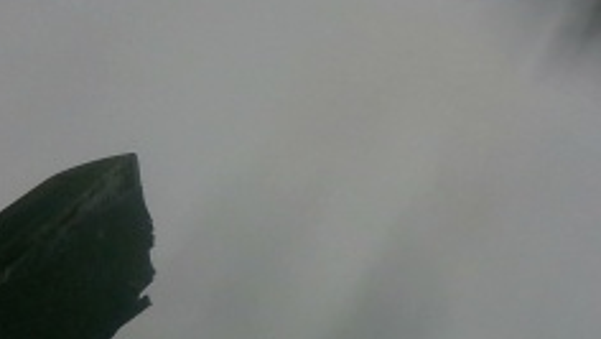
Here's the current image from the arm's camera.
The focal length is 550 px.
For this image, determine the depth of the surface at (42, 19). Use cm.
40.1
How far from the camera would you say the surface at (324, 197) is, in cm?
31.8
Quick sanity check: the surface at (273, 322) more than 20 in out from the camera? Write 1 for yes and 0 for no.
0
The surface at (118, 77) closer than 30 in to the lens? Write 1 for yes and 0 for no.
1
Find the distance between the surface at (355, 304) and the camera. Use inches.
11.2
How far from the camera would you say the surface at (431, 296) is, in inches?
11.2
